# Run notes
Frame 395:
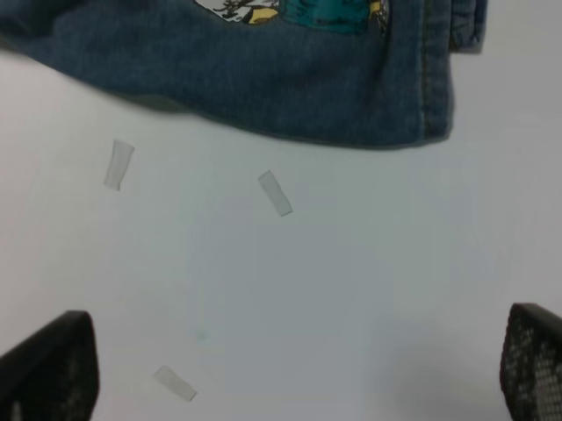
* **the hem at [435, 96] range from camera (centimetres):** 33.4
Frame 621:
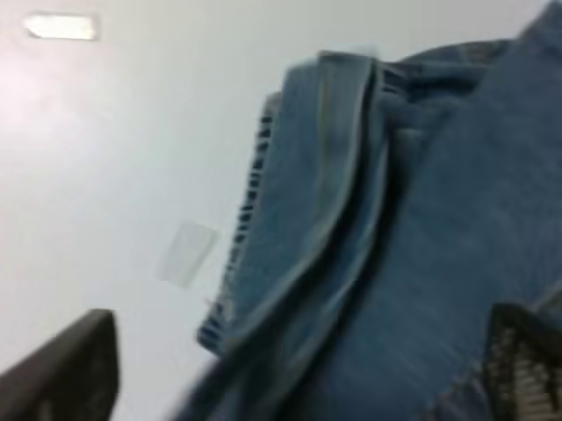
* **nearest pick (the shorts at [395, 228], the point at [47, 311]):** shorts at [395, 228]
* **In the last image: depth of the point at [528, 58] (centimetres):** 19.3
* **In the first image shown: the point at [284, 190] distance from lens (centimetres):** 35.6
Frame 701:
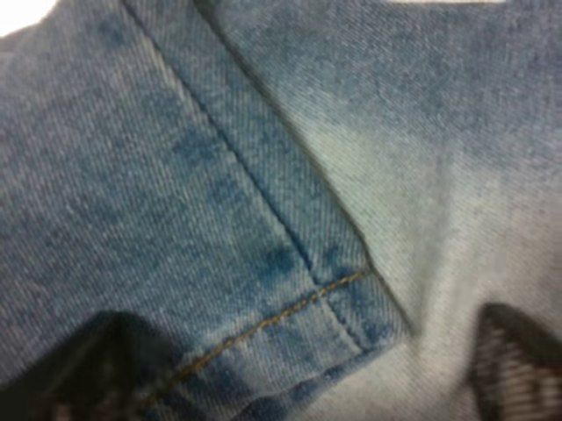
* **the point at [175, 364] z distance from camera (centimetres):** 10.9
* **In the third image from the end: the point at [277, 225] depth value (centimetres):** 35.8
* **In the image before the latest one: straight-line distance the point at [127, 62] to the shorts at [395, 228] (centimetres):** 13.1
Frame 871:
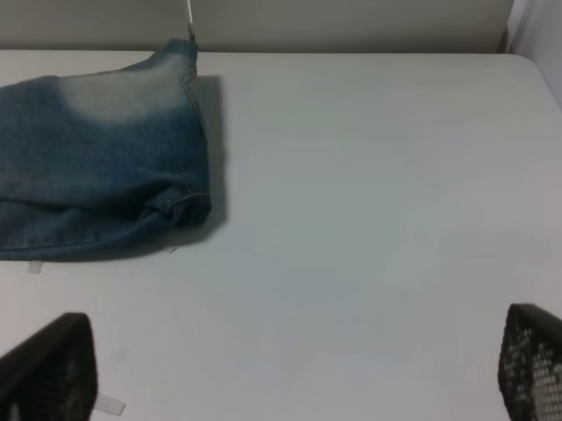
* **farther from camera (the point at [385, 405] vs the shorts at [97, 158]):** shorts at [97, 158]
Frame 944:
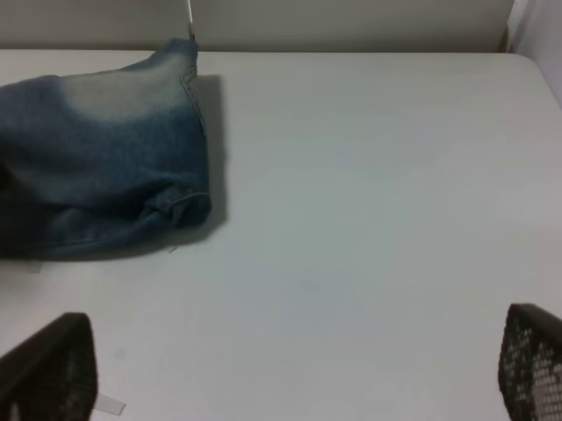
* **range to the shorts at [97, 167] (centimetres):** 48.8
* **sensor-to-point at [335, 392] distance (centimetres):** 38.9
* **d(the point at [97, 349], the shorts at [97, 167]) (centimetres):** 16.8
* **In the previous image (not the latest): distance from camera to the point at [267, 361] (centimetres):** 40.4
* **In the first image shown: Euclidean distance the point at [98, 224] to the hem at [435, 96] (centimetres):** 23.2
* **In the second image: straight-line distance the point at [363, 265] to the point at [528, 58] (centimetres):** 9.5
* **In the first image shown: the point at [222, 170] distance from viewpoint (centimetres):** 35.4
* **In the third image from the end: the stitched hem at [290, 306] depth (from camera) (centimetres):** 10.9
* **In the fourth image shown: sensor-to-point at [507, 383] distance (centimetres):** 11.0
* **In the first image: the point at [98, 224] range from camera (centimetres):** 35.6
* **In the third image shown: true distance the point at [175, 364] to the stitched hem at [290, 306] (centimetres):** 2.6
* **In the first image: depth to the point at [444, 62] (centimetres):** 33.5
